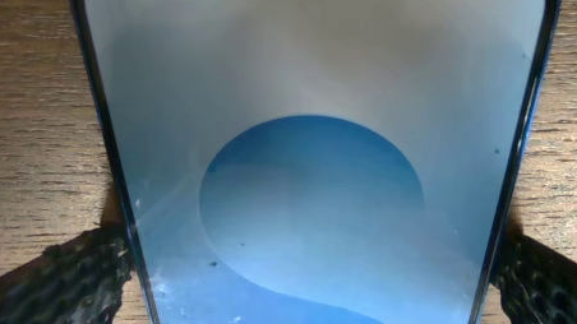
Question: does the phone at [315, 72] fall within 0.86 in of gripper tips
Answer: No

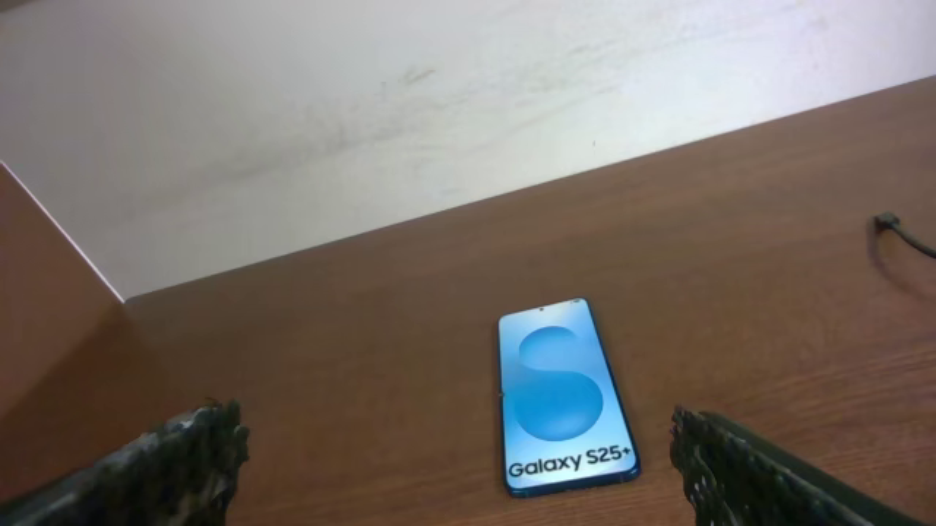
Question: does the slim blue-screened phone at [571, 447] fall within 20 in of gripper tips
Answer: Yes

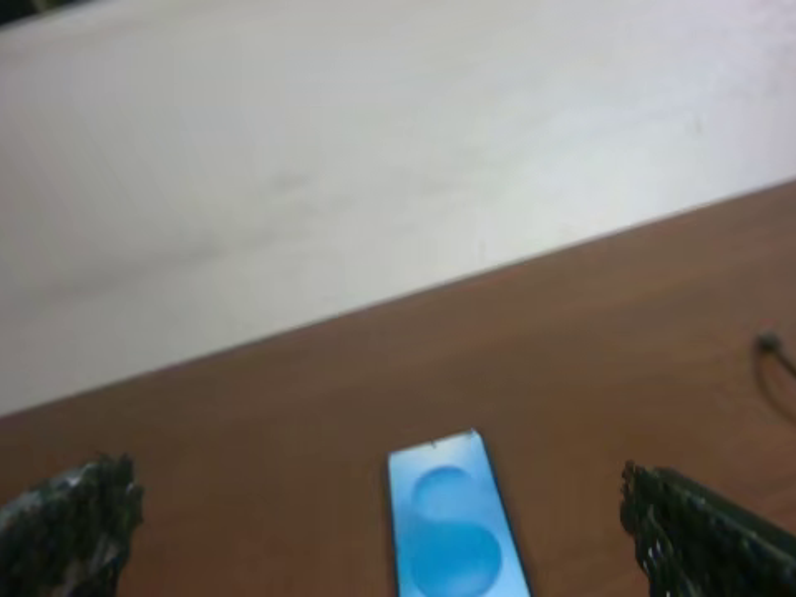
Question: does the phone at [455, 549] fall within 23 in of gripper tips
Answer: Yes

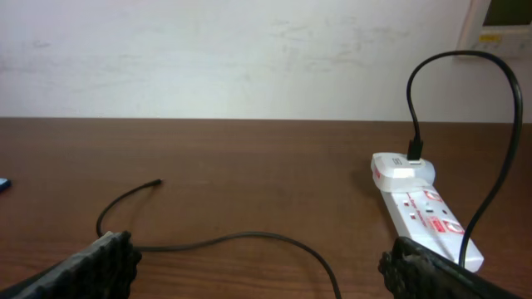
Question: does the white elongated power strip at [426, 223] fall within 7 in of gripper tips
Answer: No

